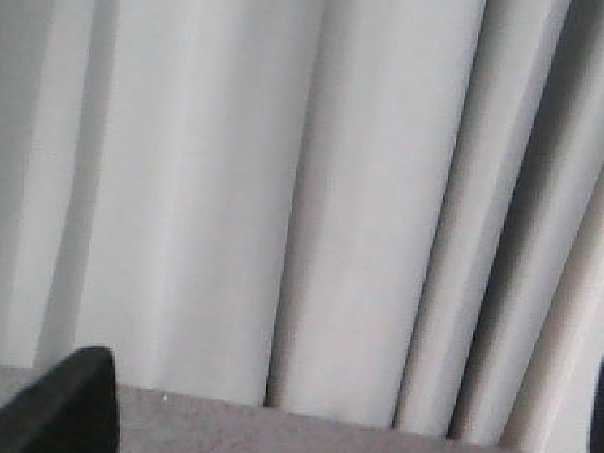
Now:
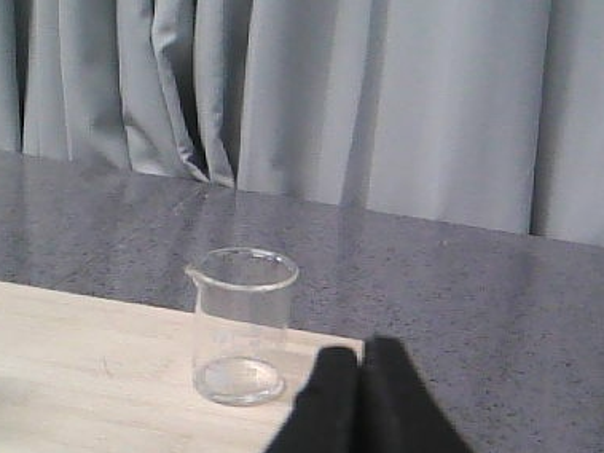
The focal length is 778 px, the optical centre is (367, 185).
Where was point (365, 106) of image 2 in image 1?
[71, 241]
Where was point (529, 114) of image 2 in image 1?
[268, 271]
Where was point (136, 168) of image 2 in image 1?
out of view
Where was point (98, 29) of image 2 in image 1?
out of view
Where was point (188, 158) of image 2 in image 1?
out of view
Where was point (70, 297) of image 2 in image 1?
out of view
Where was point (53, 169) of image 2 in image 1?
out of view
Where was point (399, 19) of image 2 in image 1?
[114, 144]
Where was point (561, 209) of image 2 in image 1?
[302, 371]
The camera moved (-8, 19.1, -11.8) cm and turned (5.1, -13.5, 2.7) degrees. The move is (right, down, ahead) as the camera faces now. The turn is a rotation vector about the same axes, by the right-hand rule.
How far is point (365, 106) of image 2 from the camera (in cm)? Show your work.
Same point in image 1: (71, 241)
Lens distortion: small
With the camera's turn undone = (71, 241) rotated by (-5.1, 13.5, -2.7) degrees = (269, 315)
Shift in y = 315 − 106 = 209 px
Pixels from centre = 315 − 185 = 130 px
Depth = (focal length × move down − pixels from centre × move ahead) / shift = (778 × 19.1 − 130 × (-11.8)) / 209 = (14859.8 − (-1534)) / 209 = 16393.8 / 209 = 78.4 cm
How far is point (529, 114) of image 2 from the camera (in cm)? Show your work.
Same point in image 1: (268, 271)
Lens distortion: small
With the camera's turn undone = (268, 271) rotated by (-5.1, 13.5, -2.7) degrees = (458, 342)
Shift in y = 342 − 114 = 228 px
Pixels from centre = 342 − 185 = 157 px
Depth = (focal length × move down − pixels from centre × move ahead) / shift = (778 × 19.1 − 157 × (-11.8)) / 228 = (14859.8 − (-1852.6)) / 228 = 16712.4 / 228 = 73.3 cm
